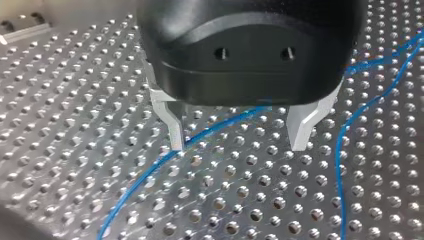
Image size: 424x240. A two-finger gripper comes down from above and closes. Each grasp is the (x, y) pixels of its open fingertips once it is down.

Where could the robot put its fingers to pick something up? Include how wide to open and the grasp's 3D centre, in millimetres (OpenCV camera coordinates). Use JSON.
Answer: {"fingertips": [[143, 145], [152, 217]], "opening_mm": 59, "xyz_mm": [-52, 38, 231]}

